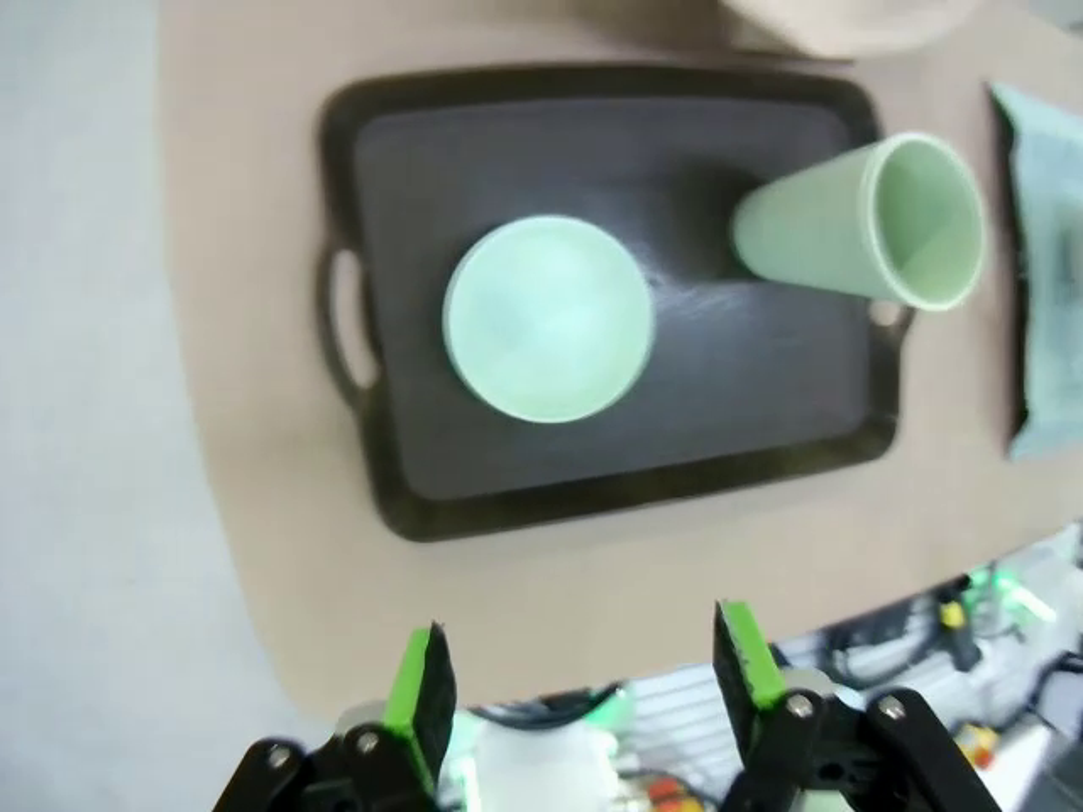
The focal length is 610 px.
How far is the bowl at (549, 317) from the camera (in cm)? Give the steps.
True size ≈ 13.2 cm
Edges: (442, 319), (655, 319)
Size in the image = 655 - 442 = 213 px
Distance from the camera = focal length * true size / size in the image = 610 * 13.2 / 213 = 37.8 cm
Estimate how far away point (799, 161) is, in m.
0.420
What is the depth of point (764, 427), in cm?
46.5
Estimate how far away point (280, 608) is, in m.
0.391
